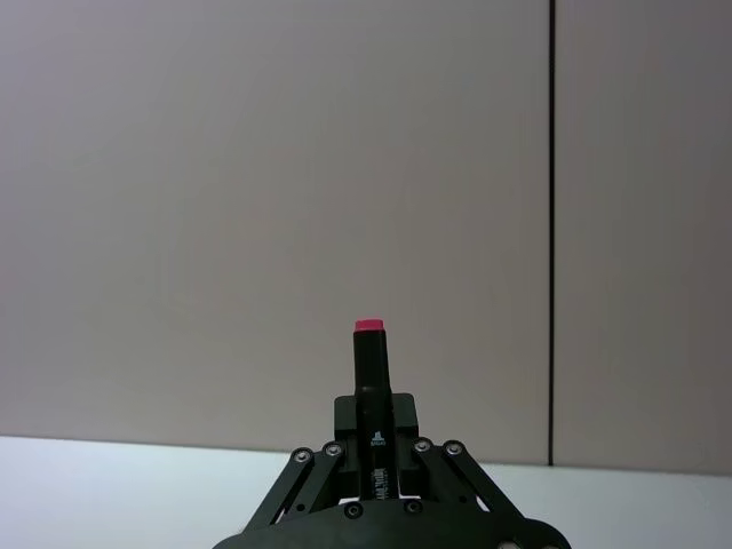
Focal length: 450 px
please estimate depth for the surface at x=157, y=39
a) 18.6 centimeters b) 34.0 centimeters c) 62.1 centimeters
b
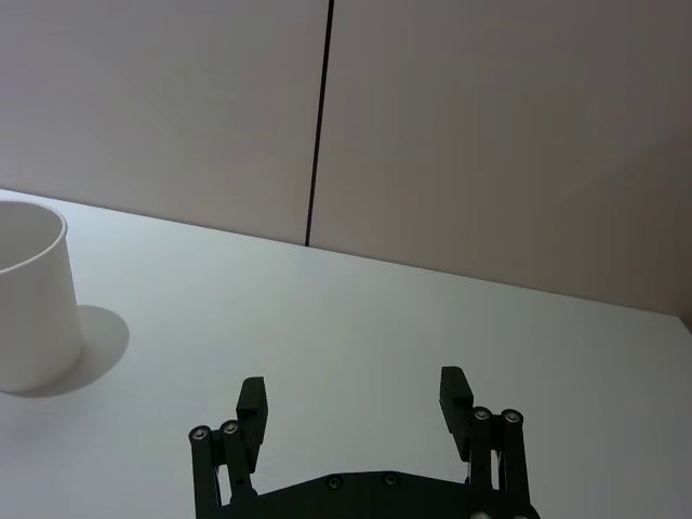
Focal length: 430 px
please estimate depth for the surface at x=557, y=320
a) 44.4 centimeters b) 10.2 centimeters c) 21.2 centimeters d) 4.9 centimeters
a
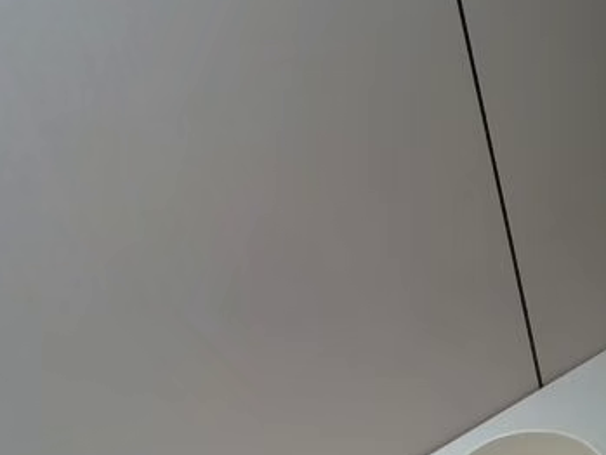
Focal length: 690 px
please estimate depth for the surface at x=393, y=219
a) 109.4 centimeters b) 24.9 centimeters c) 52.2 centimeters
c
